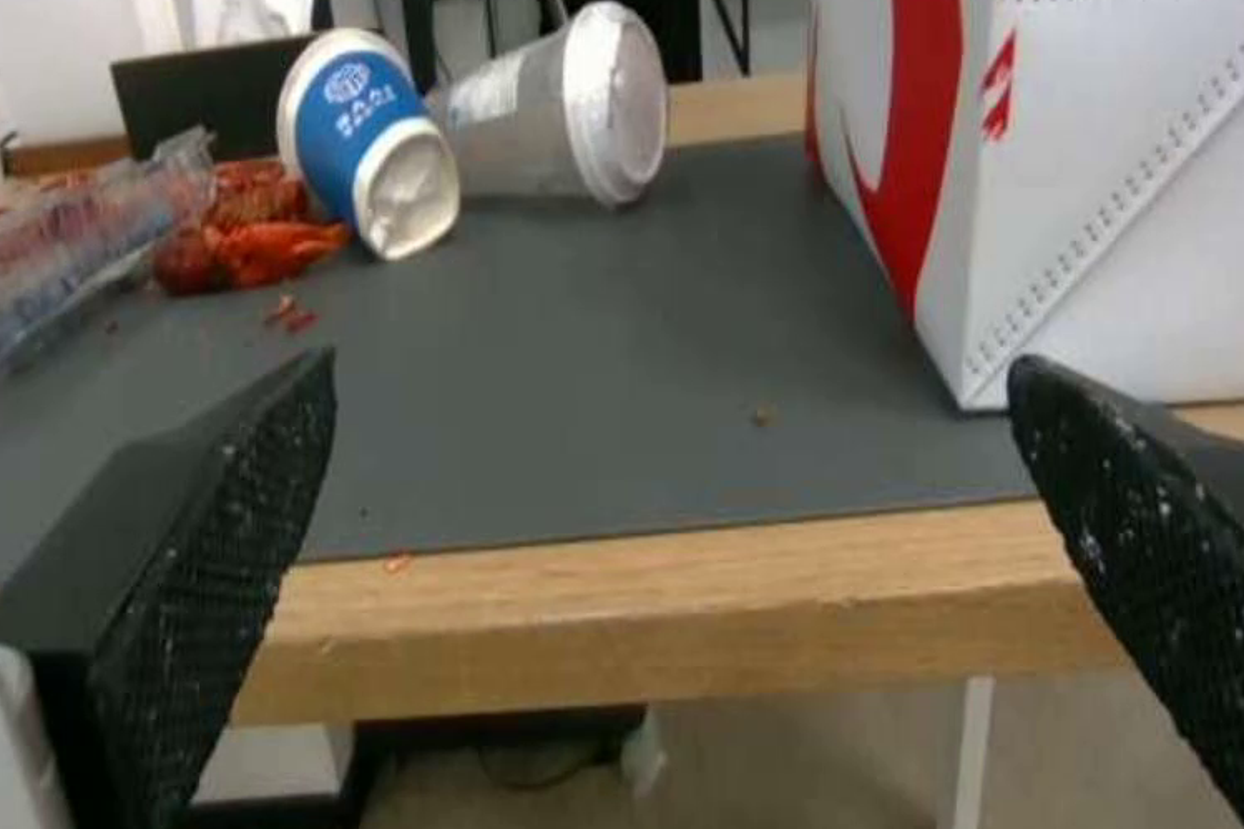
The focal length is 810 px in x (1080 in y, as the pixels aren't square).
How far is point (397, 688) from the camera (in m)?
0.190
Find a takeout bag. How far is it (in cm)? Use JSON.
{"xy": [1128, 52], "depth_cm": 20.8}
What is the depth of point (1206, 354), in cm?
22.3
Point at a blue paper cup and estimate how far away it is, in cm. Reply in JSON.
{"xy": [366, 145], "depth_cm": 44.5}
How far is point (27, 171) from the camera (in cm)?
82.4
